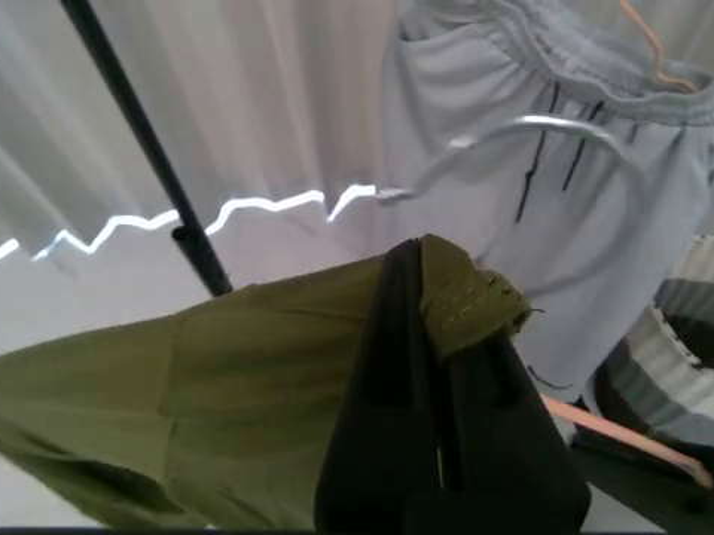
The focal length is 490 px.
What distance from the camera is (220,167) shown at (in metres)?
1.47

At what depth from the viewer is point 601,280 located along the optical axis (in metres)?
0.64

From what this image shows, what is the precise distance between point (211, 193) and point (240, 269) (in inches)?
10.14

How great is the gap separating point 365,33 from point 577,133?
2.693 feet

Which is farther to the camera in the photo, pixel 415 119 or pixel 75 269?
pixel 75 269

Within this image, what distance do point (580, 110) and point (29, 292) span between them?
62.85 inches

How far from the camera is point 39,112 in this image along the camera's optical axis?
3.995 ft

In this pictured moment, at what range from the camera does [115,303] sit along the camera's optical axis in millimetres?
1450

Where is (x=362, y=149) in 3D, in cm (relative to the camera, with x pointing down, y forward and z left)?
(-36.4, 148.7, -2.0)

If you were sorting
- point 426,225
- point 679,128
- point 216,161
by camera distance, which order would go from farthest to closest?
1. point 216,161
2. point 426,225
3. point 679,128

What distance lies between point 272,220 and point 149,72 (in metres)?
0.57

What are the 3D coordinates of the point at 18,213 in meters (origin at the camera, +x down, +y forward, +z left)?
(-0.160, 1.455, 0.997)

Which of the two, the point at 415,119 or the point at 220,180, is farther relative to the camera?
the point at 220,180

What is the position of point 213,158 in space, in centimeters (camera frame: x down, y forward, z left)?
(-32.1, 143.4, 41.8)

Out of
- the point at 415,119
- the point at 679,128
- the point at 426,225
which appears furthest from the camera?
the point at 426,225

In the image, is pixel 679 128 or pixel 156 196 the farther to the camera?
pixel 156 196

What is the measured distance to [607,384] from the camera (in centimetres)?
109.1

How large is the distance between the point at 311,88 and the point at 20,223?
98.2 cm

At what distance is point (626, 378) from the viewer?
98.1cm

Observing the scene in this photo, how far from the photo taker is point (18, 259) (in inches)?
61.02

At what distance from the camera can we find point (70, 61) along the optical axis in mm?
1120

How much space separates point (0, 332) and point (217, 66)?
3.265 ft

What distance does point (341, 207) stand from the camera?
1603 millimetres
